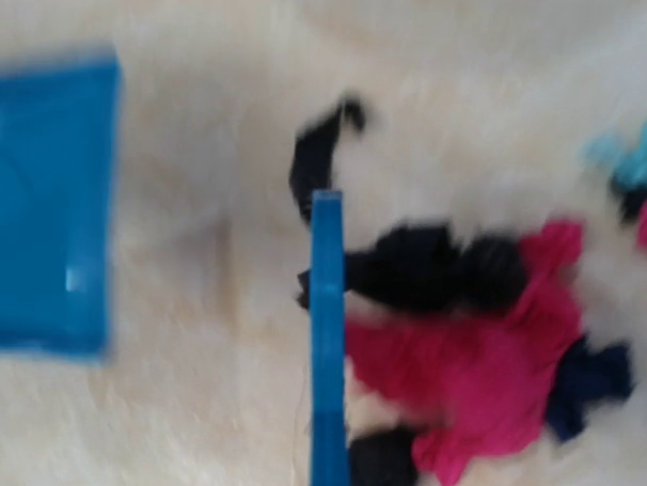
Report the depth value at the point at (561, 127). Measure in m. Estimated at 0.272m.
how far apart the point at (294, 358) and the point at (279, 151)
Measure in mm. It comes to 121mm.
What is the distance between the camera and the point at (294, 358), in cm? 27.7cm from the camera.
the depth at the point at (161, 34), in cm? The camera is 37.8cm from the point at (161, 34).
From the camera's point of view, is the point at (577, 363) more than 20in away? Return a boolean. false
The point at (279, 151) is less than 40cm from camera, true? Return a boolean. true
